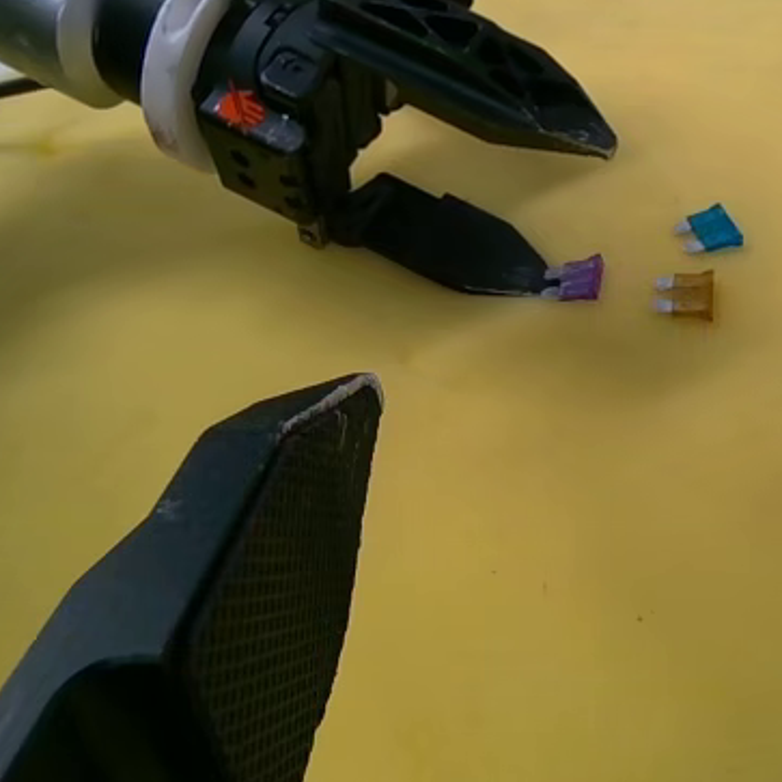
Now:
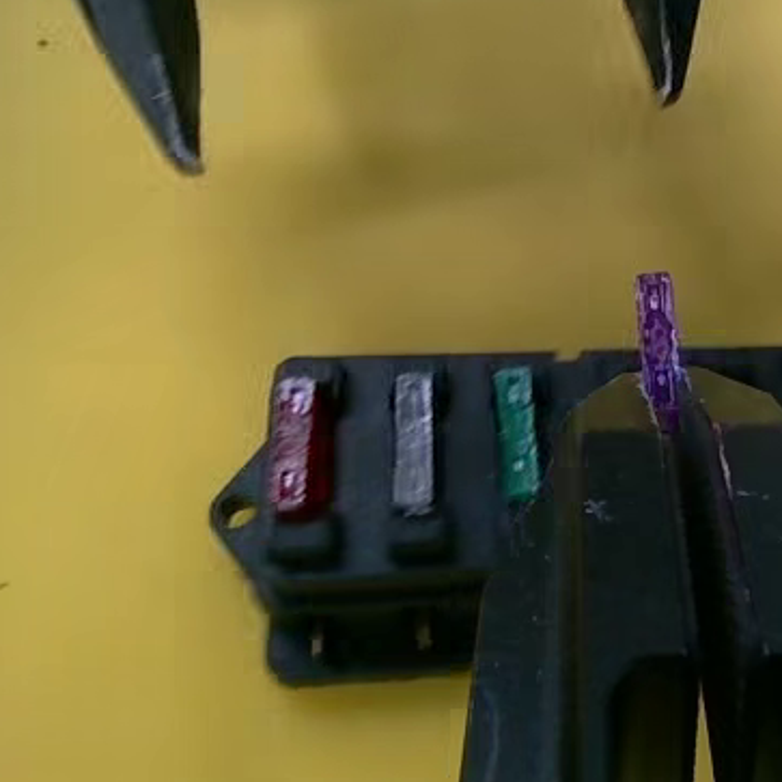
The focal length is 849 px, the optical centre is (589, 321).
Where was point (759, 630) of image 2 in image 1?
on the gripper
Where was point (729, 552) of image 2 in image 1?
on the gripper
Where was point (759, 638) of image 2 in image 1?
on the gripper
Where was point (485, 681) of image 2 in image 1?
on the gripper
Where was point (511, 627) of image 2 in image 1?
on the gripper
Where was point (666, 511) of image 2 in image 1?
on the gripper
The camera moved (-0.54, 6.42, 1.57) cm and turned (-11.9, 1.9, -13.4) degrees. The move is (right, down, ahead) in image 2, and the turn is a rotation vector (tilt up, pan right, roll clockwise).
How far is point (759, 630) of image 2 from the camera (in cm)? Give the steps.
In image 1: it moves with the camera, so can't triangulate
Depth by eye: about 5.9 cm
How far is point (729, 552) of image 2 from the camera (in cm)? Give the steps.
In image 1: it moves with the camera, so can't triangulate
Depth by eye: about 6.4 cm
